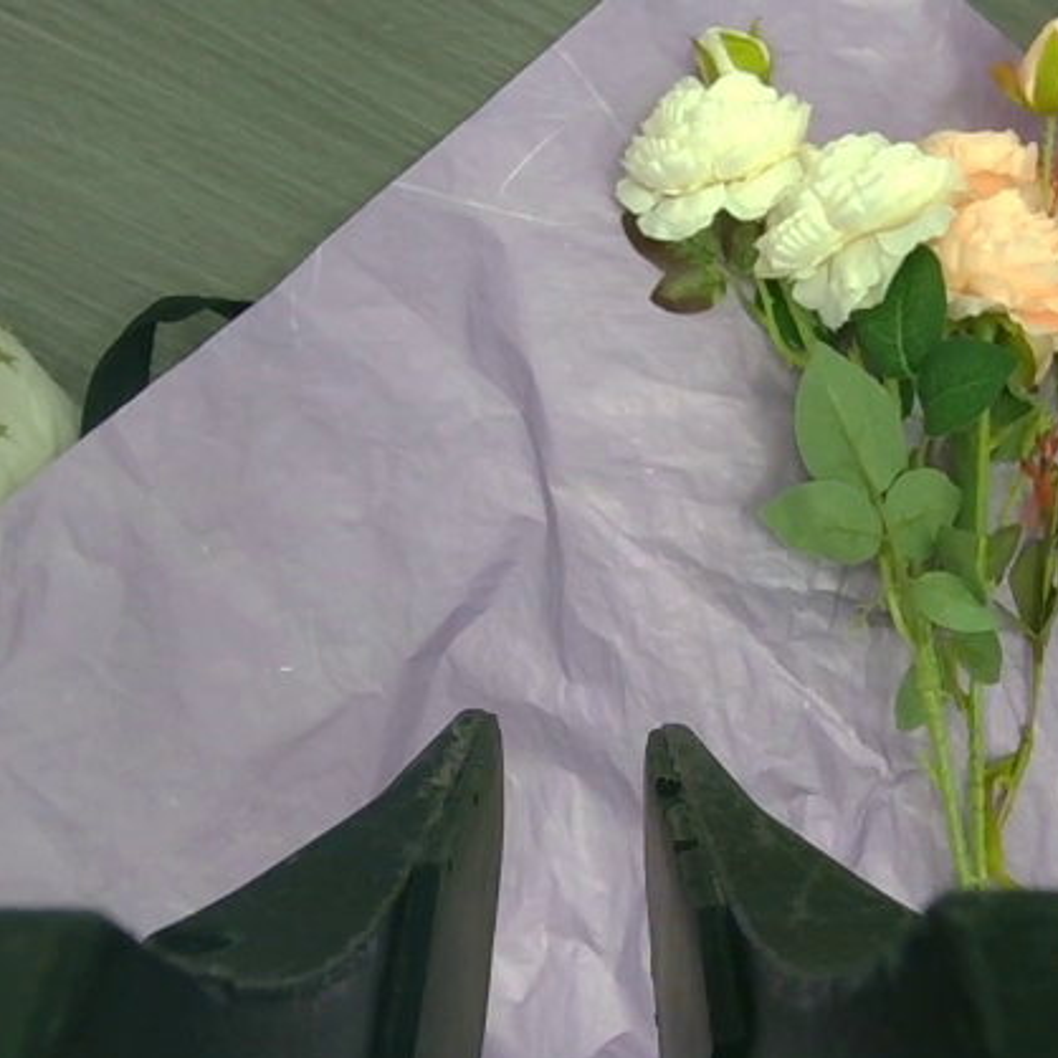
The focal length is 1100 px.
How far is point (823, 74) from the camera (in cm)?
44.1
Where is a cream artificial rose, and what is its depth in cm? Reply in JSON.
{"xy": [707, 163], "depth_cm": 37.8}
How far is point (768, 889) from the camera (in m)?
0.09
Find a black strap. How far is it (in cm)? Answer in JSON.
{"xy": [125, 365], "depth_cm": 33.2}
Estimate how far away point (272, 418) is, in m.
0.34
